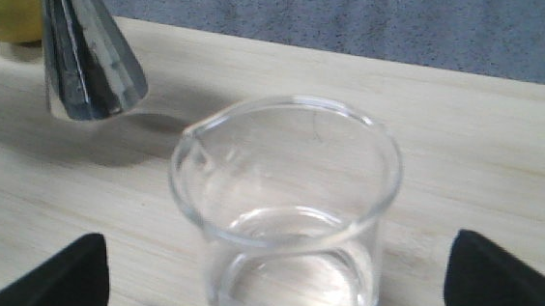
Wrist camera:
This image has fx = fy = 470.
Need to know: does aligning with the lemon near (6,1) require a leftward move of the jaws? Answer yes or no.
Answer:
yes
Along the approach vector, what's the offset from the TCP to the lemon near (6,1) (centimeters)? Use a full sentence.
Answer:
The remaining forward travel before the fingers are even with the lemon near (6,1) is 17.3 cm.
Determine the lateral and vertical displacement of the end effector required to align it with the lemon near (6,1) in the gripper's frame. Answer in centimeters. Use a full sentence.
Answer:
To center the lemon near (6,1) on the tool axis, the gripper moves 15.0 cm to the left and 4.9 cm up.
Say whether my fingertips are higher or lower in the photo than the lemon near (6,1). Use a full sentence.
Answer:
In the photo, the fingertips appear lower than the lemon near (6,1).
